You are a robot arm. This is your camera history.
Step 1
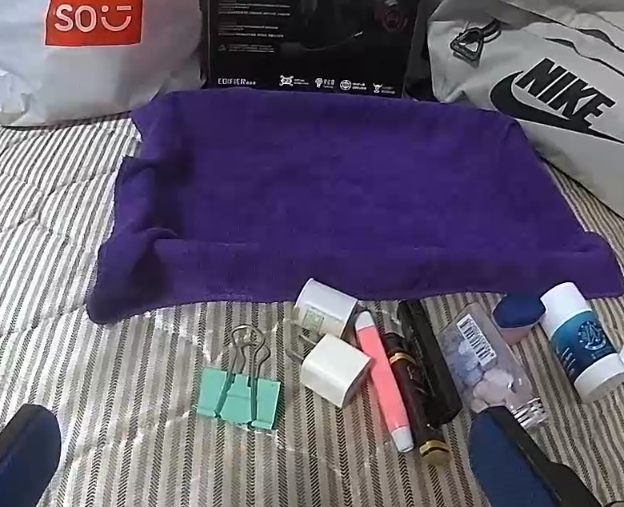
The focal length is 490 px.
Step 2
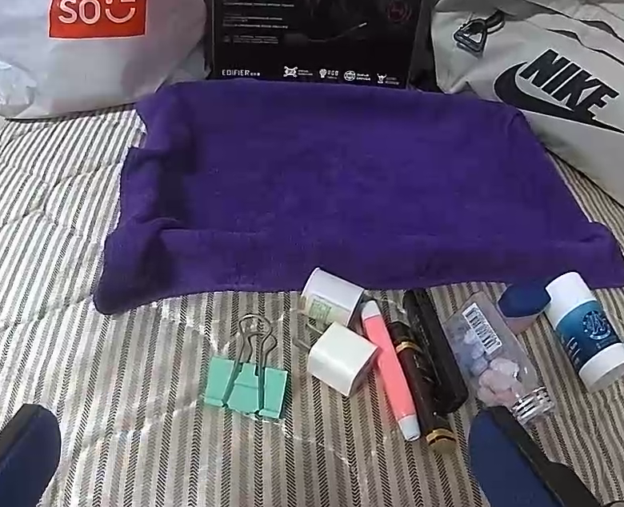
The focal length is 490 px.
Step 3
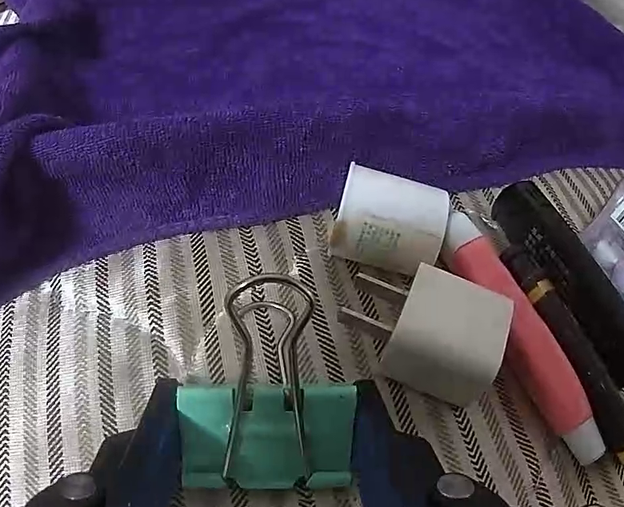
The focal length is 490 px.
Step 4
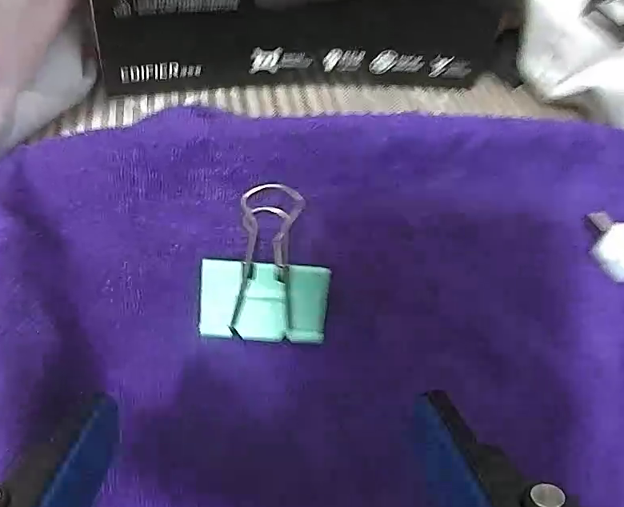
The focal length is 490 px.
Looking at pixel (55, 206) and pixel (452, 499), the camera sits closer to pixel (452, 499).
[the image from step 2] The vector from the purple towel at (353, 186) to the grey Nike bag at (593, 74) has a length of 25.9cm.
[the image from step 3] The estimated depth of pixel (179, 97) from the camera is 19.1cm.
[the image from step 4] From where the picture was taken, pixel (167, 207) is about 17.6cm away.
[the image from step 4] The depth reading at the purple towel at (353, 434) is 15.3cm.
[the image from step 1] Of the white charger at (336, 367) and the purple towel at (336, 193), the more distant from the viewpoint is the purple towel.
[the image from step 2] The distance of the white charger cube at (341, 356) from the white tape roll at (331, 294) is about 4.0cm.
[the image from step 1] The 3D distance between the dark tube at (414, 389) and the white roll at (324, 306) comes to 6.8cm.
